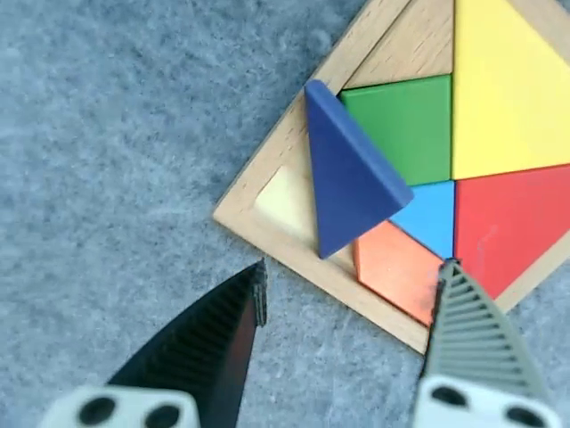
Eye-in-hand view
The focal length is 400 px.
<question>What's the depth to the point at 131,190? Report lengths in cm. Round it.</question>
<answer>15</answer>
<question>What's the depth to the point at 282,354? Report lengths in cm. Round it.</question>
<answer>18</answer>
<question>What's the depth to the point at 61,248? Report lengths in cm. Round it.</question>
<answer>15</answer>
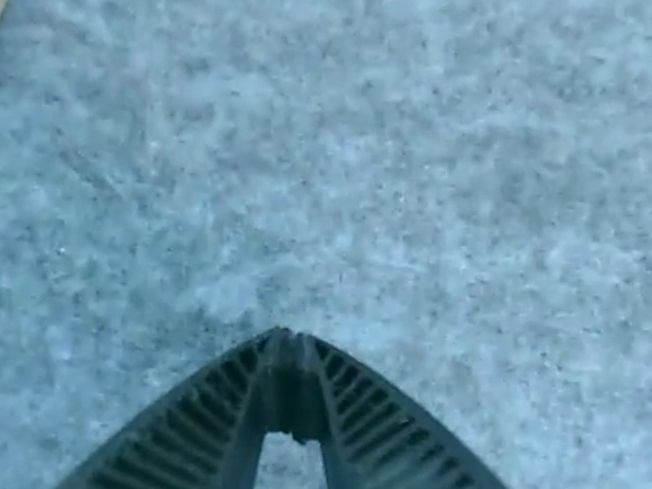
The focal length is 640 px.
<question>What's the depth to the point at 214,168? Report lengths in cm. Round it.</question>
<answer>14</answer>
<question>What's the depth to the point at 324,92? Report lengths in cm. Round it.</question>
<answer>14</answer>
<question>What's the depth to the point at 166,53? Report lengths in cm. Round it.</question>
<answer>14</answer>
